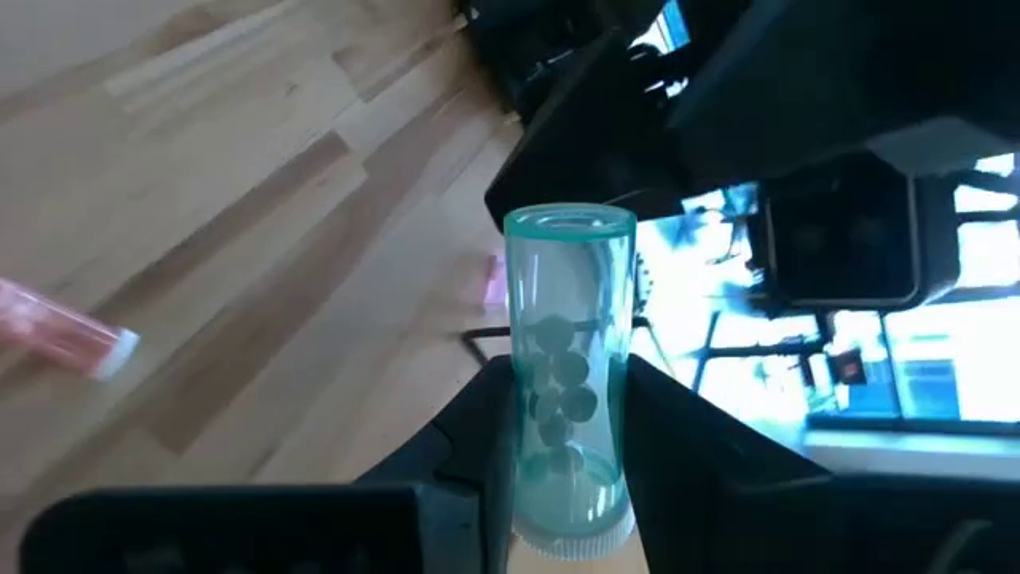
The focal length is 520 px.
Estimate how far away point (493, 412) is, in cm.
7.8
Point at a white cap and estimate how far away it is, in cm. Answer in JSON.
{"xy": [118, 356], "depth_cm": 26.6}
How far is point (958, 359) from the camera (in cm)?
382.7
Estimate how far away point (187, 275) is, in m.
0.296
